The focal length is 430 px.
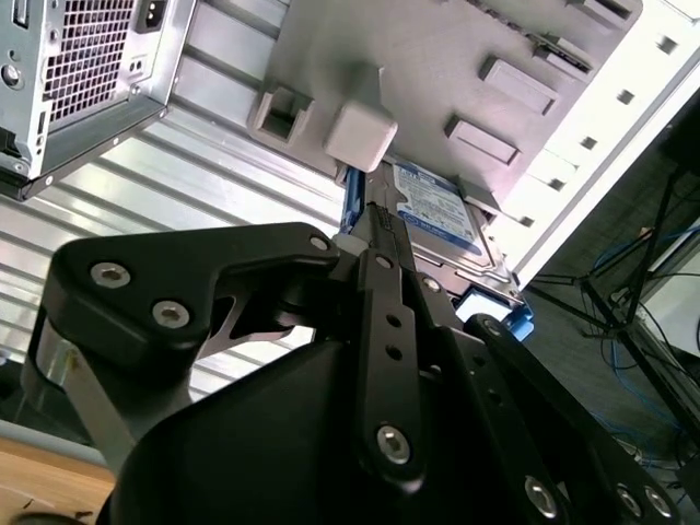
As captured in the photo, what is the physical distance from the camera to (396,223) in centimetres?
15.5

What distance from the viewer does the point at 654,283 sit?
47.60 inches

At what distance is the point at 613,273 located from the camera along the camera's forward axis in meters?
1.302

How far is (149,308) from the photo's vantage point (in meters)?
0.072

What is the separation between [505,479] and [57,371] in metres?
0.079

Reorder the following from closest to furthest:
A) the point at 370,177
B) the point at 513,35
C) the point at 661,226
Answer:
the point at 370,177 → the point at 513,35 → the point at 661,226

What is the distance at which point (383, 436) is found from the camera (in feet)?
0.214

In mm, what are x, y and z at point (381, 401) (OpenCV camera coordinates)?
(5, 23, 70)

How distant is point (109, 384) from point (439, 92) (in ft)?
1.006

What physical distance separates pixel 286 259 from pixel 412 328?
0.033m

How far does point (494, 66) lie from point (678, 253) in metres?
1.173

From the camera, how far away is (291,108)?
0.320 m

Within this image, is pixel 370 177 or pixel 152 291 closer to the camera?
pixel 152 291

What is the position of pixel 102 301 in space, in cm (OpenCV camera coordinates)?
(-3.9, 0.7, 6.9)

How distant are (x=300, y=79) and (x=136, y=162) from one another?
159 mm

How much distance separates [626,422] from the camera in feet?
5.509

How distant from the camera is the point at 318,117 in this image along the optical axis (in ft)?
1.098

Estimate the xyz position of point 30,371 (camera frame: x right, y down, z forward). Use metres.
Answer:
(-0.061, 0.021, 0.082)

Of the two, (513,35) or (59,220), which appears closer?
(513,35)

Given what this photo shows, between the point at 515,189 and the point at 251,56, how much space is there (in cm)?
23.6

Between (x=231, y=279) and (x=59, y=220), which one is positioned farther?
(x=59, y=220)

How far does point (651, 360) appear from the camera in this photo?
3.293ft

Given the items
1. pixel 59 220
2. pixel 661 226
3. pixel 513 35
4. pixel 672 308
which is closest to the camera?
pixel 513 35
